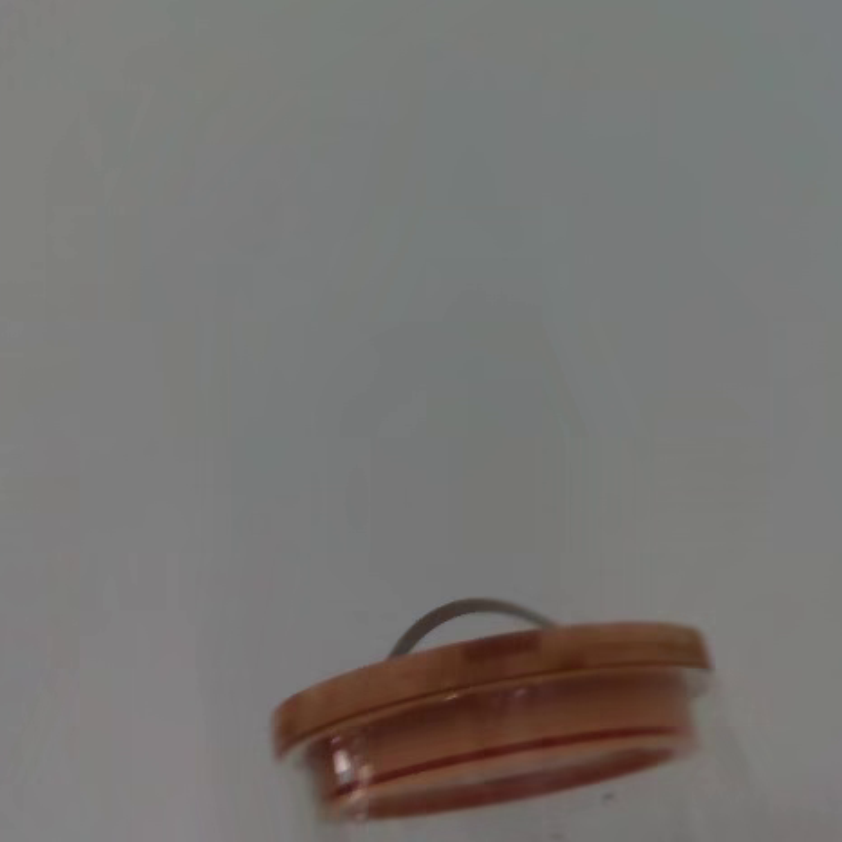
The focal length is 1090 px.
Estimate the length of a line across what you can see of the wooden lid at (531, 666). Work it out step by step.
True size: about 13.9 cm
Edges: (274, 718), (697, 633)
Size in pixels = sqrt((697 - 274)^2 + (718 - 633)^2) = 431 px
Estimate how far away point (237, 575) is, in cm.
45.2
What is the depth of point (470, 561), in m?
0.409
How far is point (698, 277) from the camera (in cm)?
38.2
